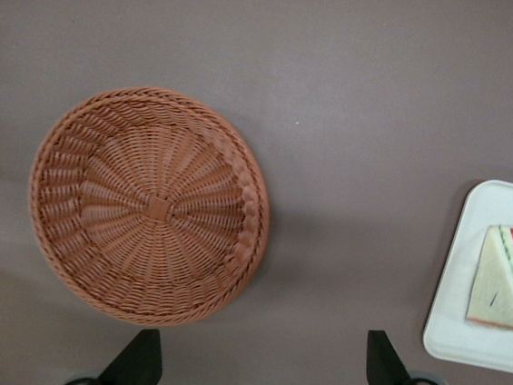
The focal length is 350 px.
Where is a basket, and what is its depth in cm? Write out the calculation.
Position in the image: (150, 202)
Opposite edges: (31, 206), (268, 206)
Size in the image = 268 - 31 = 237 px
True size ~ 28.8 cm
Depth = focal length * true size / size in the image = 350 * 28.8 / 237 = 42.5 cm
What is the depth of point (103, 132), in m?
0.44
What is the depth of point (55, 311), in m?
0.51
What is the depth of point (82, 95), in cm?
45.0
